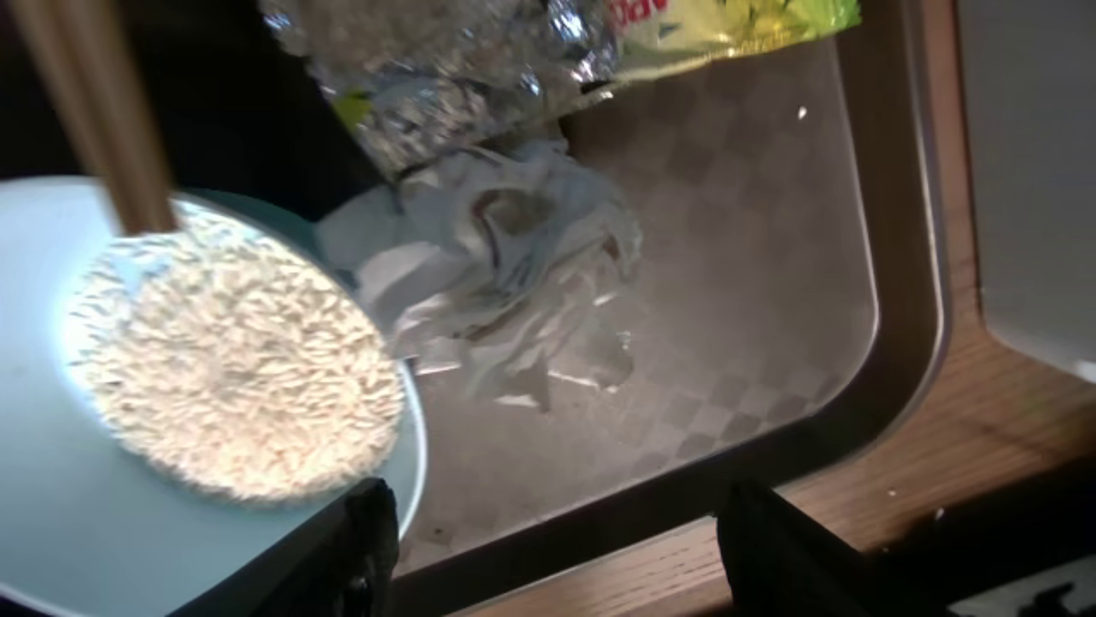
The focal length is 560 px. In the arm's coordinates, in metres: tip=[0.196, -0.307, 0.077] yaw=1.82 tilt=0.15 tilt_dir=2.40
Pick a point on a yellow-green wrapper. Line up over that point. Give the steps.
Yellow-green wrapper: at (682, 33)
Going straight down, the gripper lands at: (515, 320)
Gap right in the picture ~ 0.040 m
Gap up in the picture ~ 0.080 m
Picture right, in the arm's axes = (cos(yaw), sin(yaw)) = (cos(1.82), sin(1.82)) = (-0.247, 0.969)
Picture up, in the arm's axes = (-sin(yaw), cos(yaw)) = (-0.969, -0.247)
Move = gap right * picture right + gap up * picture up = 0.040 * (-0.247, 0.969) + 0.080 * (-0.969, -0.247) = (-0.087, 0.019) m
New position = tip + move = (0.196, -0.307) + (-0.087, 0.019) = (0.109, -0.288) m
Distance to move = sqrt((-0.087)**2 + 0.019**2) = 0.089 m
Already lined up (within 0.02 m)? 0.089 >= 0.02, so no
